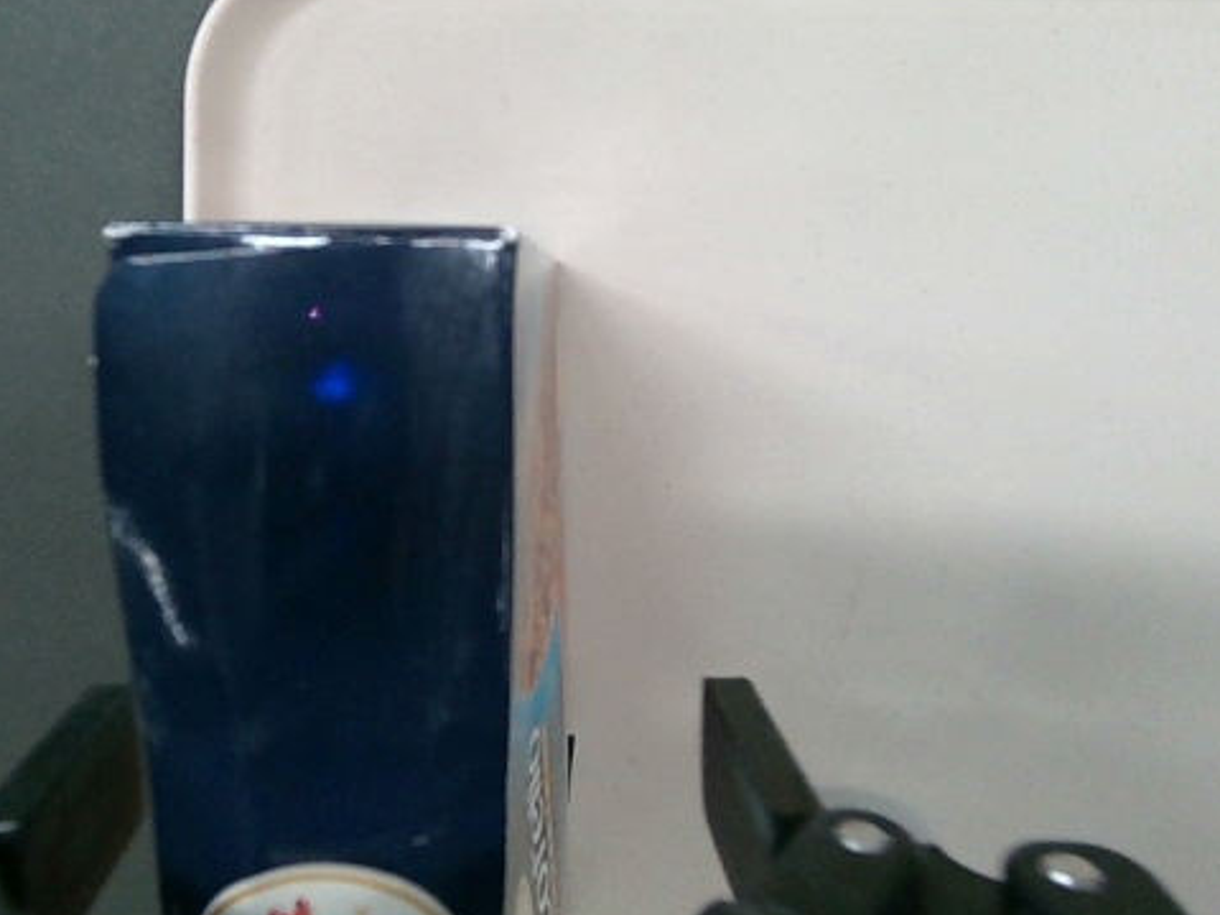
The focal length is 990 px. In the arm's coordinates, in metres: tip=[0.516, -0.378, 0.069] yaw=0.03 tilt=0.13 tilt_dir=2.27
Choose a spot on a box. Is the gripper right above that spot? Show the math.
Box: at (329, 398)
Spot straight below the gripper: (412, 684)
Error right in the image ~ 0.001 m
Error up in the image ~ 0.052 m
Image right, in the arm's axes = (cos(yaw), sin(yaw)) = (cos(0.03), sin(0.03)) = (1.000, 0.030)
Image up, in the arm's axes = (-sin(yaw), cos(yaw)) = (-0.030, 1.000)
Move = error right * image right + error up * image up = 0.001 * (1.000, 0.030) + 0.052 * (-0.030, 1.000) = (-0.001, 0.052) m
New position = tip + move = (0.516, -0.378) + (-0.001, 0.052) = (0.515, -0.326) m
Distance to move = sqrt((-0.001)**2 + 0.052**2) = 0.052 m
Lined up (within 0.02 m)? 0.052 >= 0.02, so no
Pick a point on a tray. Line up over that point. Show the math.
Tray: at (839, 533)
Spot straight below the gripper: (412, 684)
Error right in the image ~ 0.084 m
Error up in the image ~ 0.012 m
Image right, in the arm's axes = (cos(yaw), sin(yaw)) = (cos(0.03), sin(0.03)) = (1.000, 0.030)
Image up, in the arm's axes = (-sin(yaw), cos(yaw)) = (-0.030, 1.000)
Move = error right * image right + error up * image up = 0.084 * (1.000, 0.030) + 0.012 * (-0.030, 1.000) = (0.084, 0.015) m
New position = tip + move = (0.516, -0.378) + (0.084, 0.015) = (0.600, -0.363) m
Distance to move = sqrt(0.084**2 + 0.015**2) = 0.085 m
Lined up before the move (within 0.02 m)? 0.085 >= 0.02, so no
